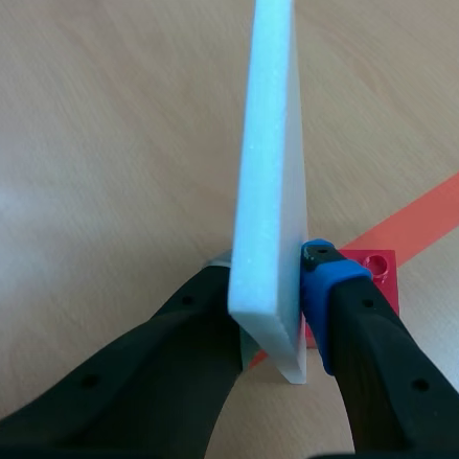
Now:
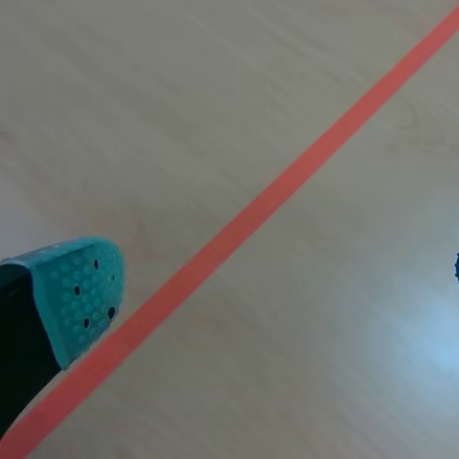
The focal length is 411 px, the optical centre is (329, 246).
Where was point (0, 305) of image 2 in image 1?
on the gripper
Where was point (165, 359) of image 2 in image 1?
[264, 424]
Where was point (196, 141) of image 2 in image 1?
[368, 63]
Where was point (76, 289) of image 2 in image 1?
on the gripper
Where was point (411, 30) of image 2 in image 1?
out of view
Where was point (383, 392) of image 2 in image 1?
out of view
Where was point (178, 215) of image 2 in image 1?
[325, 171]
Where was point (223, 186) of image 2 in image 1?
[404, 141]
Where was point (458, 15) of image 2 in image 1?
out of view
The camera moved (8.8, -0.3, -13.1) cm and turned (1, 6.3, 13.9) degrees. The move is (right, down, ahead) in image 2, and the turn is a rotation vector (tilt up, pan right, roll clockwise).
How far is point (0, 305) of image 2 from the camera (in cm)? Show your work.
Match in image 1: it moves with the camera, so can't triangulate
Depth by eye ≈ 8.1 cm
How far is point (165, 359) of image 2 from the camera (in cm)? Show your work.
Match in image 1: (264, 424)
Lens distortion: small
With the camera's turn undone = (264, 424) rotated by (-1, -6.3, -13.9) degrees = (264, 452)
Parallax in x = 264 − 165 = 99 px
Pixels from centre = 264 − 329 = -65 px
Depth = (focal length × move right − pixels from centre × move ahead) ÷ parallax = (411 × 8.8 − (-65) × (-13.1)) ÷ 99 = (3616.8 − 851.5) ÷ 99 = 2765.3 ÷ 99 = 27.9 cm
